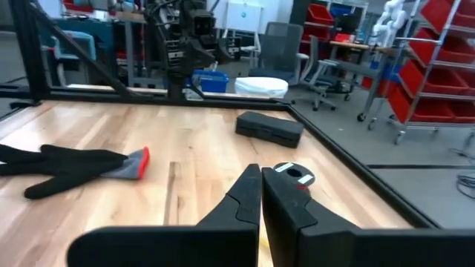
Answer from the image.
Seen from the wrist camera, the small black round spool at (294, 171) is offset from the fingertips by 0.082 meters right.
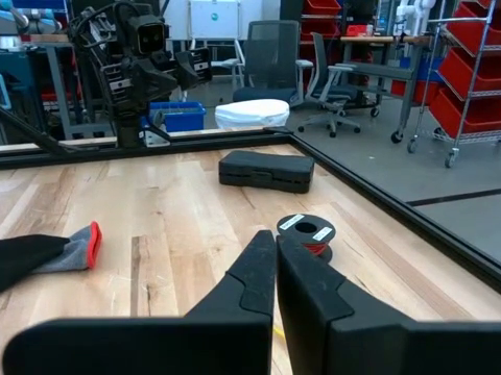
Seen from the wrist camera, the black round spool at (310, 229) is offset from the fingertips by 0.067 meters right.
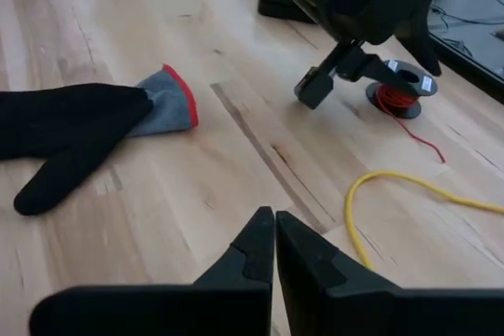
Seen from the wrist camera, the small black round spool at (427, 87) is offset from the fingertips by 0.186 meters right.
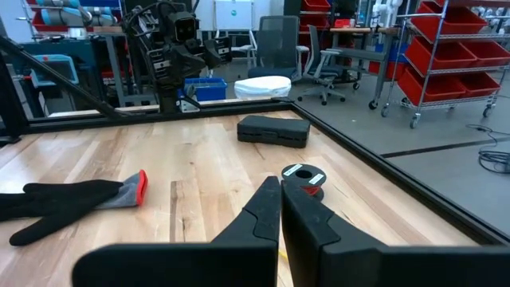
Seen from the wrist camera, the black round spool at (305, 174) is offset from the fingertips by 0.065 meters right.
